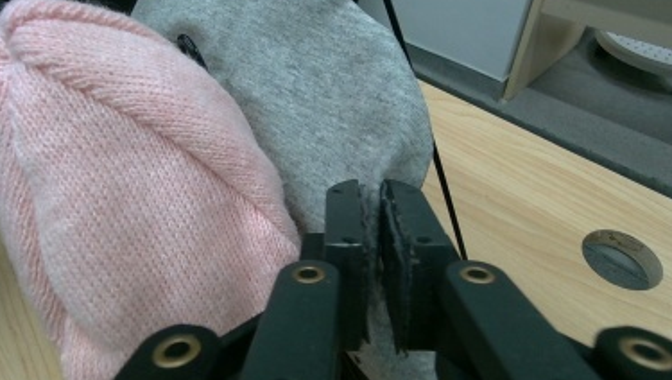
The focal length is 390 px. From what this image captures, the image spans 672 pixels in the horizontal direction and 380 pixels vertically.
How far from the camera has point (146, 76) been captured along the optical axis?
0.292 feet

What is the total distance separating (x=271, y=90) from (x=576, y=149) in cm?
132.0

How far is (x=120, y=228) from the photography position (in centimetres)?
8.6

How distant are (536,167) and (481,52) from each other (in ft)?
3.83

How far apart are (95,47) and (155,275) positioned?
5.3cm

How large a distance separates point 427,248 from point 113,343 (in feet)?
0.23

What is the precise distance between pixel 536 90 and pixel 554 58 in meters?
0.21

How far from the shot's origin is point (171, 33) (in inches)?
4.94

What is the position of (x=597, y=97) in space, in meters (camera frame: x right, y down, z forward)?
(0.929, -0.328, 1.366)

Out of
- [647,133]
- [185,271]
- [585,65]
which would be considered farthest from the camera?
[585,65]

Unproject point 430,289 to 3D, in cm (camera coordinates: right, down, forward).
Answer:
(1.9, 2.0, 7.7)

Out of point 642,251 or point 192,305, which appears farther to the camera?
point 642,251

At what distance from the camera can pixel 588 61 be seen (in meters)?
1.53

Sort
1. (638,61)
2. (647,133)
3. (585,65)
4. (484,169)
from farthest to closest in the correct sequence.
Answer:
(585,65) > (638,61) > (647,133) > (484,169)

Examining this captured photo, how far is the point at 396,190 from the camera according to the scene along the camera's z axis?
0.333 ft

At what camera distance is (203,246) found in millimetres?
94

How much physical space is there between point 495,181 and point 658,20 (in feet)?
3.40

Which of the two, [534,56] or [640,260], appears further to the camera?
[534,56]

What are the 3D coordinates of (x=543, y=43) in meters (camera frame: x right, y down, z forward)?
(0.718, -0.505, 1.330)

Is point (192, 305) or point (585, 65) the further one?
point (585, 65)

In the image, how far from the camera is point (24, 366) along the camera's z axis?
9.18 inches

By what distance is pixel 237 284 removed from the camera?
0.10 m

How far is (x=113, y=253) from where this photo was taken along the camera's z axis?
0.09 m
